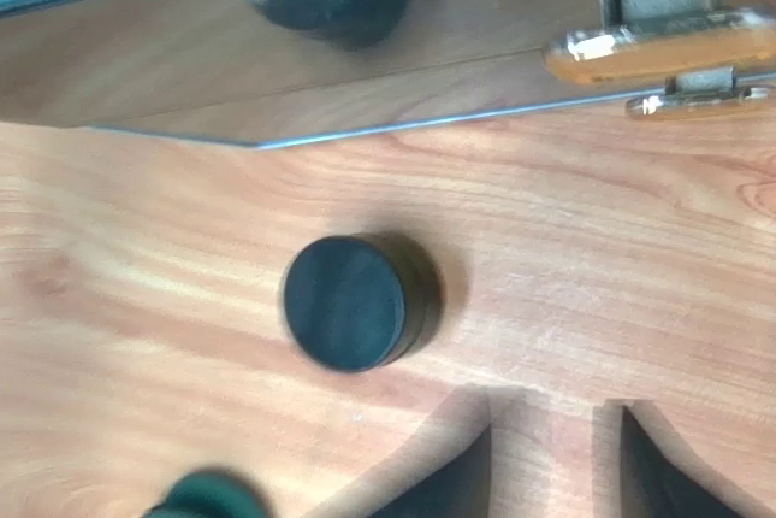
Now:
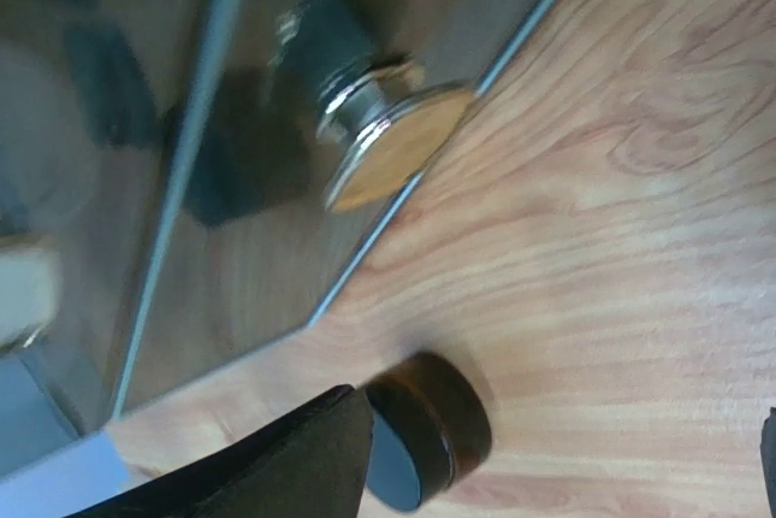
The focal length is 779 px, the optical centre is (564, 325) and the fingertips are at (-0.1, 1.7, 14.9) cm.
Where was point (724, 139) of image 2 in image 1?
out of view
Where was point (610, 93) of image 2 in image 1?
[770, 151]
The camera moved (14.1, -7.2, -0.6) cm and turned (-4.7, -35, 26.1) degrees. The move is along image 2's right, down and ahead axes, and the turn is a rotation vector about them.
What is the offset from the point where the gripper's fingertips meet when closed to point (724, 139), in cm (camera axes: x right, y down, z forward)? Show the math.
In image 1: out of view, so can't triangulate
Depth ≈ 15.5 cm
Right of the camera = (x - centre x) · depth / focal length = (724 - 564) · 15.5 / 779 = 3.2 cm
Down from the camera = (y - centre y) · depth / focal length = (139 - 325) · 15.5 / 779 = -3.7 cm
From the fingertips = (right, down, depth) - fingertips = (3.2, -3.7, 15.5) - (-0.1, 1.7, 14.9) = (3.3, -5.4, 0.6) cm
Would closing now pinch that exact spot? no
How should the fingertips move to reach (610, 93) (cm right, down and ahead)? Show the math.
In image 1: (770, 151)
Lens distortion: small
Without the rotation = (770, 151) rotated by (4.7, 35, -26.1) degrees = (1283, -258)
Parallax in x = 1283 - 610 = 673 px
Pixels from centre = 1283 - 564 = 719 px
Depth = (focal length · move right - pixels from centre · move ahead) / parallax = (779 · 14.1 - 719 · (-0.6)) / 673 = (10983.9 - (-431.4)) / 673 = 11415.3 / 673 = 17.0 cm
Right of the camera = (x - centre x) · depth / focal length = (610 - 564) · 17.0 / 779 = 1.0 cm
Down from the camera = (y - centre y) · depth / focal length = (93 - 325) · 17.0 / 779 = -5.1 cm
From the fingertips = (right, down, depth) - fingertips = (1.0, -5.1, 17.0) - (-0.1, 1.7, 14.9) = (1.1, -6.8, 2.1) cm
Would closing now pinch that exact spot? no
